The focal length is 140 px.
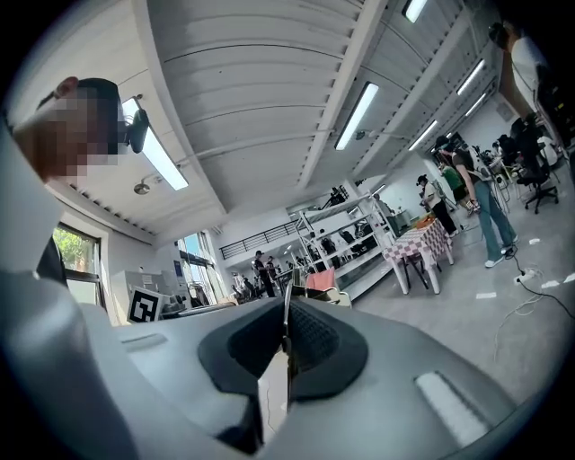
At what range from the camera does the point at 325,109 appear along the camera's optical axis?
5.144 feet

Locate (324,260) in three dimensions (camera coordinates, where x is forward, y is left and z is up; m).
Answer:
(2.292, -0.662, -0.539)

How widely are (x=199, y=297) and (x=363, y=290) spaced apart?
435.2 cm

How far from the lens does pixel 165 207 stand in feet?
6.510

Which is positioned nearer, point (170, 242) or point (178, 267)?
point (170, 242)

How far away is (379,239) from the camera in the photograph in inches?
125.26

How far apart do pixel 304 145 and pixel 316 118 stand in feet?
1.806

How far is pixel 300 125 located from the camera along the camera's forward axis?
1.758 meters

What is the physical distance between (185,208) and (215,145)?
4.892ft

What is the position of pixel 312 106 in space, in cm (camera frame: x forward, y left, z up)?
(149.9, -35.6, 173.5)

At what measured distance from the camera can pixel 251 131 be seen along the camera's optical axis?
156.3cm

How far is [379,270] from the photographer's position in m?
2.660

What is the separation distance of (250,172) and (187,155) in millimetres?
1154

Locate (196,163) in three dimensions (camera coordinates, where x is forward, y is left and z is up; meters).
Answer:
(1.407, 1.124, 0.835)

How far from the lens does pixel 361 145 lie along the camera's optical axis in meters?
2.761

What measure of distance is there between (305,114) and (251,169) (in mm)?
1241

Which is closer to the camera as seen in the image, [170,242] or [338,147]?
[338,147]

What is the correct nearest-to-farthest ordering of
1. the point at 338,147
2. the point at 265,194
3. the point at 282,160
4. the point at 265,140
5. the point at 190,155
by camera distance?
the point at 190,155, the point at 265,140, the point at 338,147, the point at 282,160, the point at 265,194

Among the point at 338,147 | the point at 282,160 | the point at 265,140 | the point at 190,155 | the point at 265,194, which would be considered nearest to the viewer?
the point at 190,155

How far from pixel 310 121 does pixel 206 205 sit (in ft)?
8.048

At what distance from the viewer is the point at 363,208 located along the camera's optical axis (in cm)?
338.7

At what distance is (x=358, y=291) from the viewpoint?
2268 mm

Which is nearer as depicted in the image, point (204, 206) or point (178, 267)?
point (204, 206)
